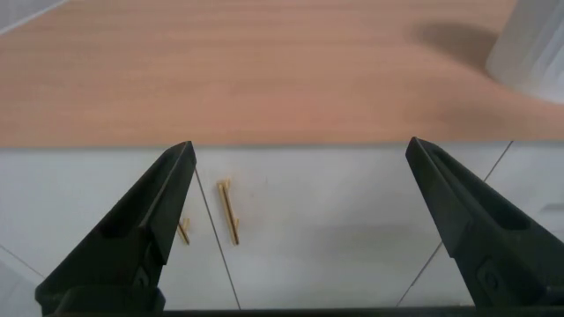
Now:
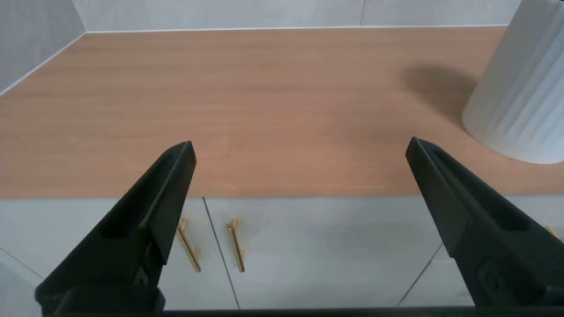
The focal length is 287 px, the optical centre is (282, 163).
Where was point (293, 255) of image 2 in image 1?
[294, 226]
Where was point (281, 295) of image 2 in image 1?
[281, 277]
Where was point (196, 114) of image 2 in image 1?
[183, 64]
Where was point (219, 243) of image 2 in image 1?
[210, 209]
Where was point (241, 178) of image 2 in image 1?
[233, 123]
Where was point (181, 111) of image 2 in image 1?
[168, 62]
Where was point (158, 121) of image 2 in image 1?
[140, 72]
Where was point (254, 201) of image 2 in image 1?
[247, 149]
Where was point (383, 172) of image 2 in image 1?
[399, 117]
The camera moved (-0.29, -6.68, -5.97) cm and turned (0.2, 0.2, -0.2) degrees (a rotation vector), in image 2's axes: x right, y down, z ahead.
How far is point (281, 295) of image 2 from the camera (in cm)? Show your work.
In image 1: (281, 277)
Lens distortion: small
With the camera's turn undone = (281, 277) rotated by (-0.2, -0.2, 0.2) degrees = (280, 278)
Shift in y = 278 - 295 = -17 px
Pixels from centre = 278 - 163 = 115 px
Depth = (focal length * move down - pixels from centre * move ahead) / shift = (287 * (-6.68) - 115 * (-5.97)) / (-17) = (-1917.16 - (-686.55)) / (-17) = -1230.61 / (-17) = 72.4 cm
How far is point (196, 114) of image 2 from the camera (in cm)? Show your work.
In image 1: (183, 64)
Lens distortion: small
With the camera's turn undone = (183, 64) rotated by (-0.2, -0.2, 0.2) degrees = (182, 65)
Shift in y = 65 - 114 = -49 px
Pixels from centre = 65 - 163 = -98 px
Depth = (focal length * move down - pixels from centre * move ahead) / shift = (287 * (-6.68) - (-98) * (-5.97)) / (-49) = (-1917.16 - 585.06) / (-49) = -2502.22 / (-49) = 51.1 cm
